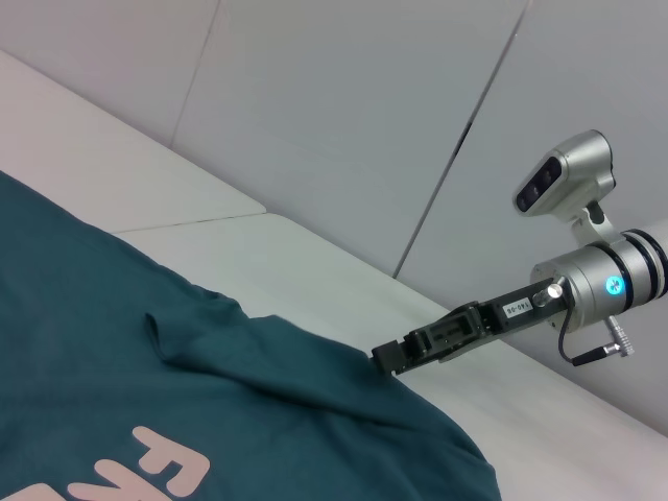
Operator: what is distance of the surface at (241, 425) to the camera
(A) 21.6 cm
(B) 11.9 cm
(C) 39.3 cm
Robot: (C)
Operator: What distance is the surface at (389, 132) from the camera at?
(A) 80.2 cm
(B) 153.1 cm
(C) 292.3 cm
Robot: (A)
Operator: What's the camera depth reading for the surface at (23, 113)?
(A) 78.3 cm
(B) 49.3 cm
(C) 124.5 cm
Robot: (A)
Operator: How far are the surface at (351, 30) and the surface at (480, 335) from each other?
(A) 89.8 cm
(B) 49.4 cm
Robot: (B)
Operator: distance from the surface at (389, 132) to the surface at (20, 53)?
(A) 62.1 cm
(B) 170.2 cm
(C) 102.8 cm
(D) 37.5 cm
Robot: (A)
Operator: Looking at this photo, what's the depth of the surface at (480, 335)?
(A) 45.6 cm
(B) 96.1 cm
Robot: (A)
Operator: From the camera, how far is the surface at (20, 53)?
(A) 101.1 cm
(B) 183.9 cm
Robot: (A)
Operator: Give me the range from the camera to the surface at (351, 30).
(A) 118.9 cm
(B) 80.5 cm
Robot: (B)
